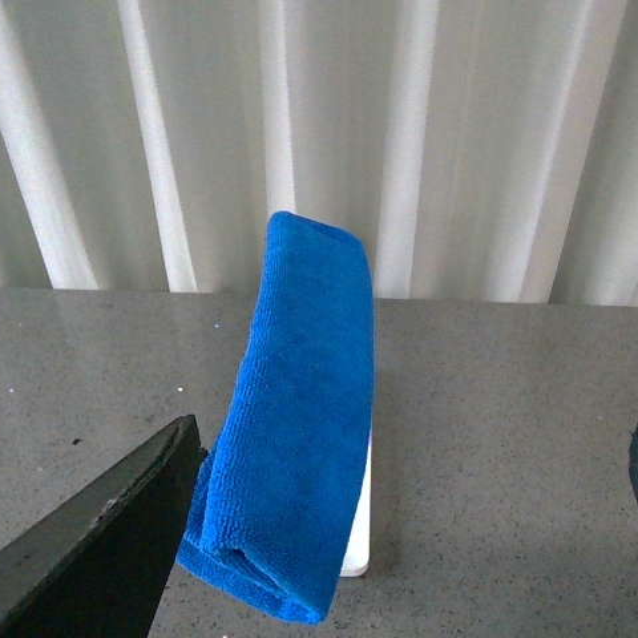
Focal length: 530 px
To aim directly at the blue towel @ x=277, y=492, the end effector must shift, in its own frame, down.
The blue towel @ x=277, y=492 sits 18cm from the gripper's fingertips.
